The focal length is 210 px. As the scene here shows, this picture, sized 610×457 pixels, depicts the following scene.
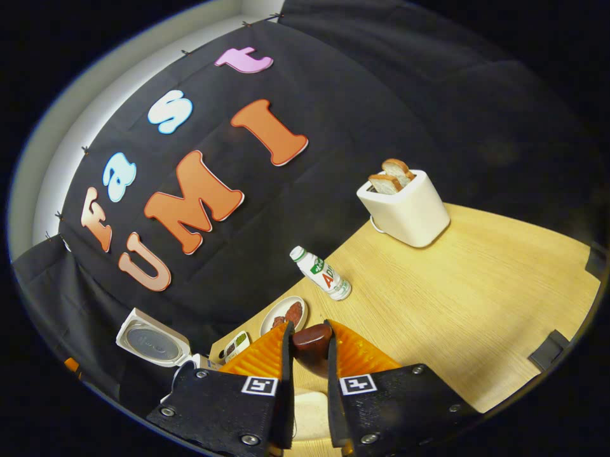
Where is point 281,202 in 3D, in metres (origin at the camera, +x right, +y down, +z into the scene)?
(-0.088, -0.110, 0.764)

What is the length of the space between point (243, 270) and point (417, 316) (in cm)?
70.7

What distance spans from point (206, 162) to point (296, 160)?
345 mm

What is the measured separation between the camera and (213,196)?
720 millimetres

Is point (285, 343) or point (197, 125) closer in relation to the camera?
point (285, 343)

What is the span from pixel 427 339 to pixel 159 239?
0.980 meters

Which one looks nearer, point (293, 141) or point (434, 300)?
point (434, 300)

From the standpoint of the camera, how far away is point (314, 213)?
0.793 meters

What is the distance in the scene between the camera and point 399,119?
701 mm

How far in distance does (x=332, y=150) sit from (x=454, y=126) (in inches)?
20.54

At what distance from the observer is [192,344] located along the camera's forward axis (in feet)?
3.048

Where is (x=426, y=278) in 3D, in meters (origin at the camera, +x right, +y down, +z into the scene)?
(0.234, 0.108, 0.332)

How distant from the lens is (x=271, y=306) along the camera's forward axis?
0.748m

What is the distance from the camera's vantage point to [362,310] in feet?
1.295

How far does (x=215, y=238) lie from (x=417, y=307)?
0.742 meters

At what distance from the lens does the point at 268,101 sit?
63.8 cm

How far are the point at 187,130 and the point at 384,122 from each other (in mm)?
806

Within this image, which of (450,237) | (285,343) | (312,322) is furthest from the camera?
(312,322)

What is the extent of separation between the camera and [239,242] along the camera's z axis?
0.787 m

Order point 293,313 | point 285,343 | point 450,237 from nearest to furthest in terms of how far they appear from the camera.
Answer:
point 285,343 < point 450,237 < point 293,313

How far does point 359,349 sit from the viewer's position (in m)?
0.095

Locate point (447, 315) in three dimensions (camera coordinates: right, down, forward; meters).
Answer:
(0.224, 0.155, 0.235)

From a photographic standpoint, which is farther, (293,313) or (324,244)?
(324,244)
